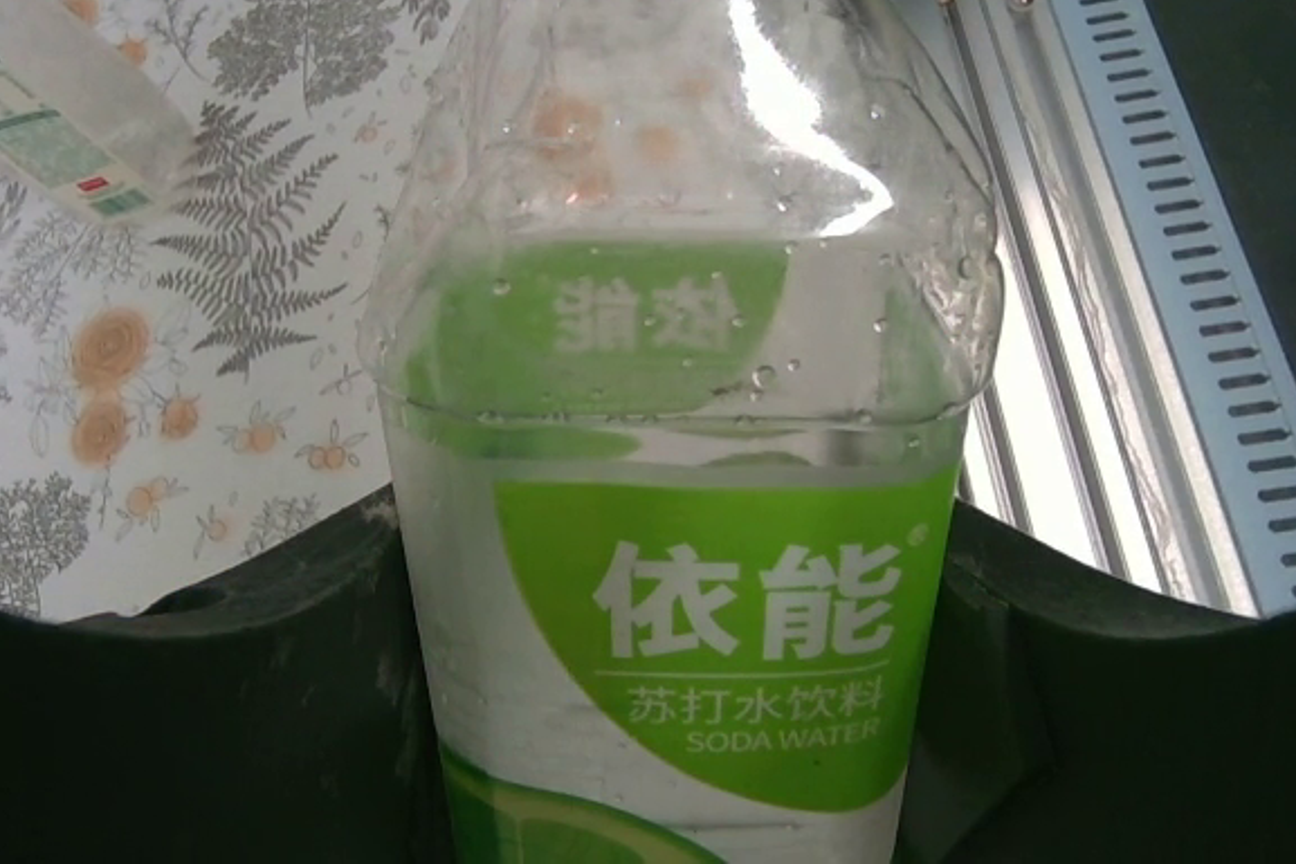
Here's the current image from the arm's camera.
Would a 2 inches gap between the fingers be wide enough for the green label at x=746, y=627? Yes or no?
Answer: Yes.
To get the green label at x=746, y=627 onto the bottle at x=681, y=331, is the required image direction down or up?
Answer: up
